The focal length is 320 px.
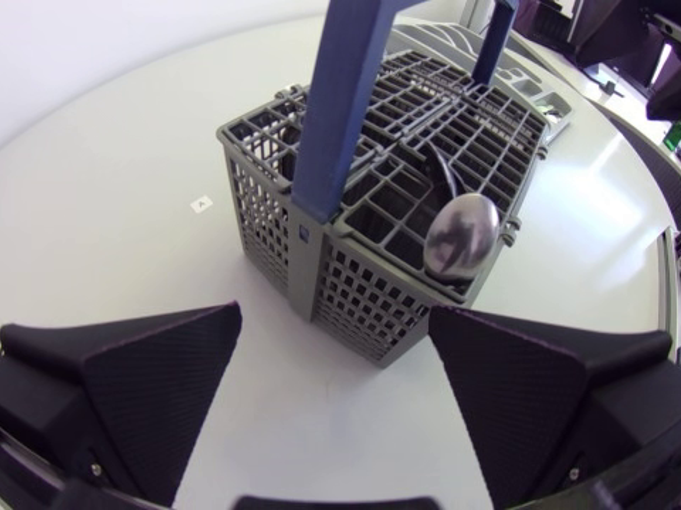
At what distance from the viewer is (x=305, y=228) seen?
0.136 meters

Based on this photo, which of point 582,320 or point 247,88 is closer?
point 582,320

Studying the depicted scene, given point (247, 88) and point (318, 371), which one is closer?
point (318, 371)

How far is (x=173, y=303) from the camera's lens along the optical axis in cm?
21.6

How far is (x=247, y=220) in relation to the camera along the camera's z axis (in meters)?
0.190

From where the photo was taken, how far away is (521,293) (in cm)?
26.6

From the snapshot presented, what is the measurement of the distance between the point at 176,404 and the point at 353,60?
0.101 m

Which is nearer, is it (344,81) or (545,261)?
(344,81)

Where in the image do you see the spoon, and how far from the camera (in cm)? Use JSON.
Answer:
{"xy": [460, 234], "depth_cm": 10.3}

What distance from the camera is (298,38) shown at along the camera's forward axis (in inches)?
20.08

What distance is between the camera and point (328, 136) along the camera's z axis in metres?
0.096

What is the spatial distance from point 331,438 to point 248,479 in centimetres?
6.1

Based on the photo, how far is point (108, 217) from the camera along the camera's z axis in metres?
0.244

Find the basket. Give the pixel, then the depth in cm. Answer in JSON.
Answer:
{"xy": [363, 284], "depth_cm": 14.3}

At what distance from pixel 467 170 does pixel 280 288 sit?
14.9 centimetres

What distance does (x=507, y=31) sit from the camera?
0.624 feet

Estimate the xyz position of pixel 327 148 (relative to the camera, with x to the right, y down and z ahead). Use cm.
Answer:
(-0.4, -3.4, 10.0)

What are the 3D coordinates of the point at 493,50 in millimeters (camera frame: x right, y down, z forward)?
(130, -169, 208)

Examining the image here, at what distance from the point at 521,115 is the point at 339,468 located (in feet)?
0.955
